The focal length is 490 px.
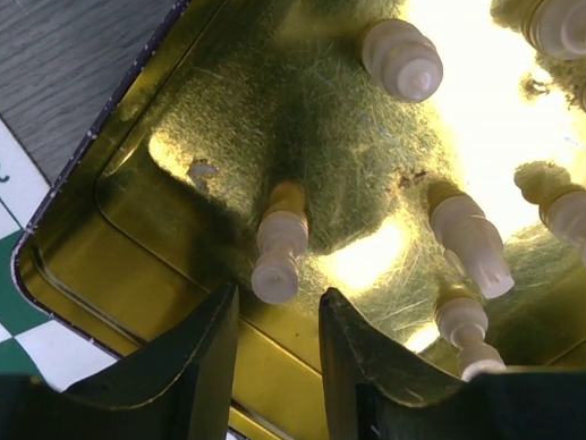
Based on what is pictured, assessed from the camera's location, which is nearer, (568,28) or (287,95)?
(568,28)

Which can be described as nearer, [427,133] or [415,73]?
[415,73]

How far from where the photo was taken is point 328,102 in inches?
5.79

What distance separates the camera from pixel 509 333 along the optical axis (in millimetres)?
182

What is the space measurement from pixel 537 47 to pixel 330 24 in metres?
0.057

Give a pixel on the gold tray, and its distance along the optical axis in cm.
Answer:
[321, 106], 14.8 cm

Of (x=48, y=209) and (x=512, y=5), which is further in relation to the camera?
(x=512, y=5)

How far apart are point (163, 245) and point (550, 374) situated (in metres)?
0.150

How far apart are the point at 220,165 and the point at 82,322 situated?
6.3 centimetres

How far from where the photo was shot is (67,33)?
0.144m

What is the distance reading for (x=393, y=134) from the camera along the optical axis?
150 millimetres

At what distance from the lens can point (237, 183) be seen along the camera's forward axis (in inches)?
6.27

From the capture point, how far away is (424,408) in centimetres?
4.4

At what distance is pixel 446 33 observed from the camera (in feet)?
0.452

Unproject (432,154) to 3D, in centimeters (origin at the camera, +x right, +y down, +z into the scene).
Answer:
(4.3, -2.0, 15.3)

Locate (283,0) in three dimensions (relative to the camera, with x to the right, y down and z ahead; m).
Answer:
(-0.002, -0.060, 0.136)

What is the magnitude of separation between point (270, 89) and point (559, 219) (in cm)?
9.6

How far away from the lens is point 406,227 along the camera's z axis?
0.164m
